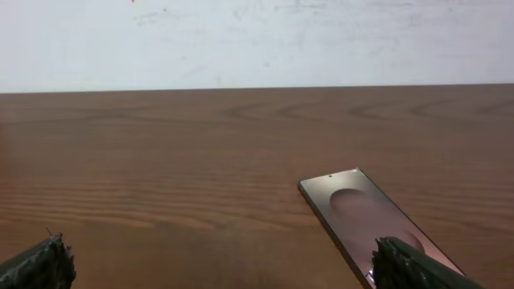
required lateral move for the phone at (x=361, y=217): Right.
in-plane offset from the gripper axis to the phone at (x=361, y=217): 144mm right and 131mm down.
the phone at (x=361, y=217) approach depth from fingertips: 179mm.
